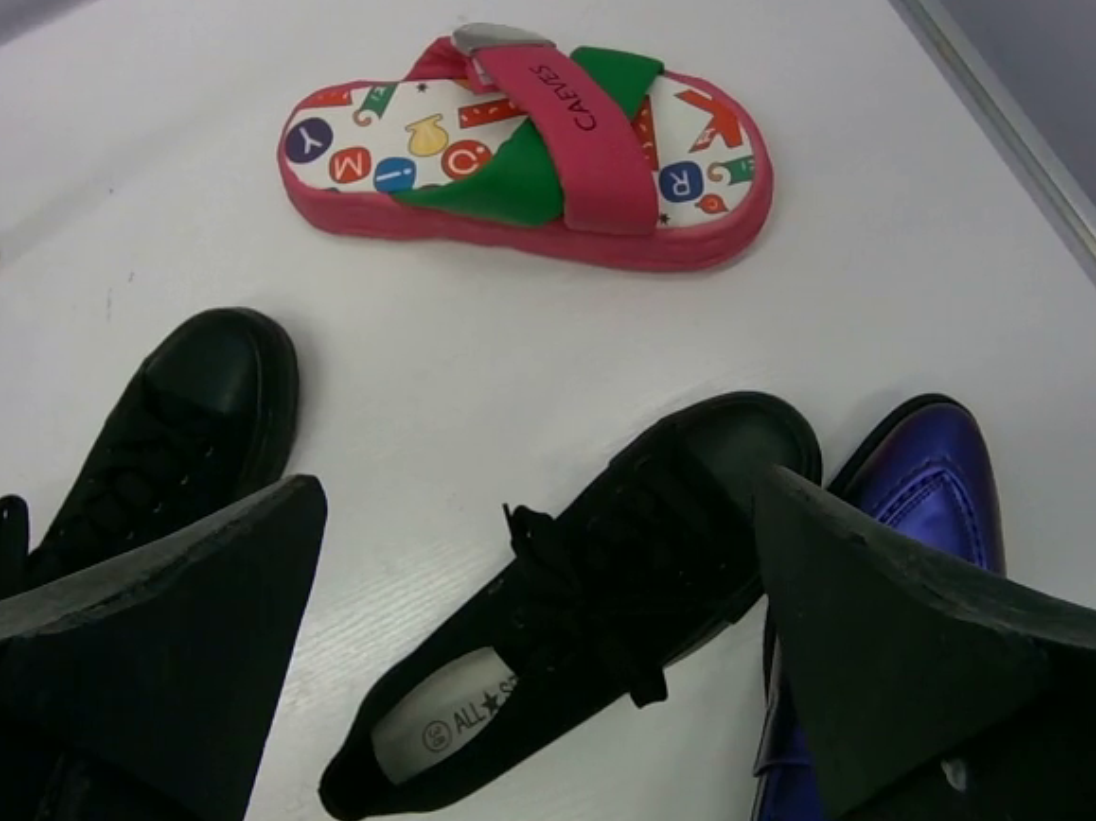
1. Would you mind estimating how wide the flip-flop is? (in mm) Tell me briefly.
The flip-flop has a width of 100 millimetres.
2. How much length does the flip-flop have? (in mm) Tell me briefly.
In real life, the flip-flop is about 248 millimetres long.
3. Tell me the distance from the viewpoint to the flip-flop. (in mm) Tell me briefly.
Measured from the camera, the flip-flop is 323 millimetres away.
